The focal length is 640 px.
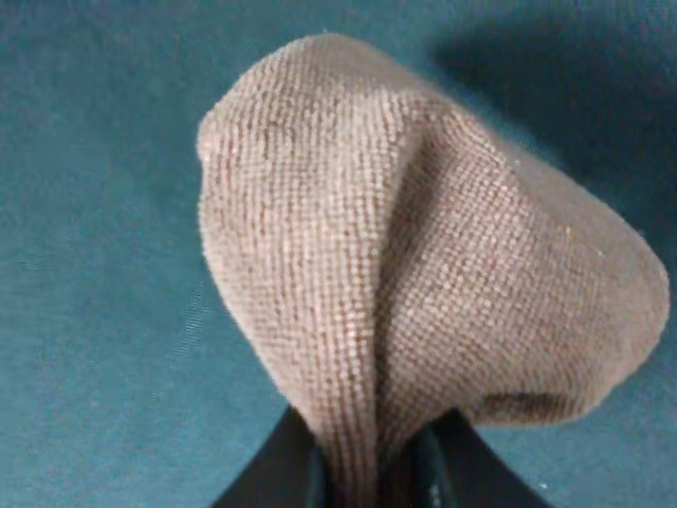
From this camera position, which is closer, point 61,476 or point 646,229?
point 646,229

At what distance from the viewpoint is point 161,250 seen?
0.379 metres

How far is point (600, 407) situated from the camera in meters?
0.341

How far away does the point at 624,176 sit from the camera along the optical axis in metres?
0.317

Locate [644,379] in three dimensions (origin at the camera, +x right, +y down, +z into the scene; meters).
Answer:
(0.157, 0.066, 0.332)

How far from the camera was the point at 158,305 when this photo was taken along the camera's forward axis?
38.7 centimetres

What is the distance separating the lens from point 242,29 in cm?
34.1

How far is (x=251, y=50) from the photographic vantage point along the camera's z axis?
34.3cm

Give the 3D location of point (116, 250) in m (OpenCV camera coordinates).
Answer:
(-0.132, 0.000, 0.385)

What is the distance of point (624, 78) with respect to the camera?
1.008ft

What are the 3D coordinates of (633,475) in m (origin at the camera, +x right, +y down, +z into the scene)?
(0.156, 0.120, 0.345)

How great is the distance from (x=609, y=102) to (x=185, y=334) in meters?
0.264

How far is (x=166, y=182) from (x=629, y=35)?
9.87 inches

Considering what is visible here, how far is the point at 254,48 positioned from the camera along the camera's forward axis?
1.122 feet

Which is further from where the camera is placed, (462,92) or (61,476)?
(61,476)

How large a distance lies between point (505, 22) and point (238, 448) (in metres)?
0.283

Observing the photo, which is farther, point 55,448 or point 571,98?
point 55,448

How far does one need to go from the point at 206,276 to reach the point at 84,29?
6.00 inches

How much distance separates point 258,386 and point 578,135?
0.225m

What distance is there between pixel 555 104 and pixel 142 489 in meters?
0.338

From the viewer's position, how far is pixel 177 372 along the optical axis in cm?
39.4
